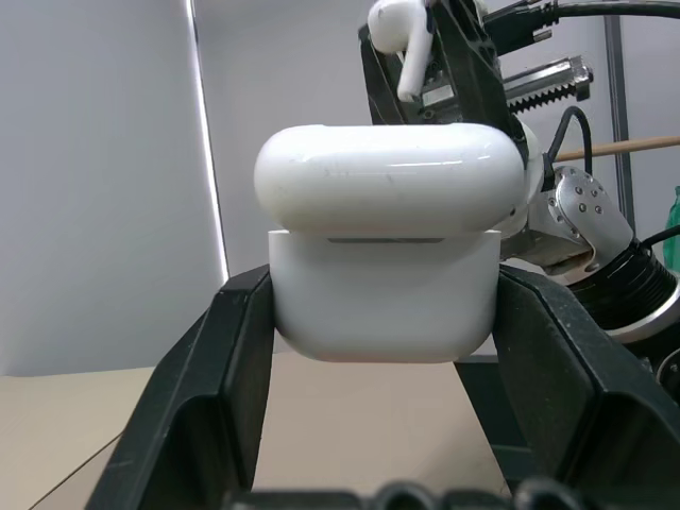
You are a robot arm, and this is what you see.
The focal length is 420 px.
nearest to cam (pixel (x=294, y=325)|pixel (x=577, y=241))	Pixel (x=294, y=325)
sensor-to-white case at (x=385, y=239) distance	85 mm
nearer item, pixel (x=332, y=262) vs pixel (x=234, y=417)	Pixel (x=234, y=417)
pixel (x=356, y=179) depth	74 mm
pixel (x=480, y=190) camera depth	73 mm
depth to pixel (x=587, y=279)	263 mm
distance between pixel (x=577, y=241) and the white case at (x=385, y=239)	211 mm
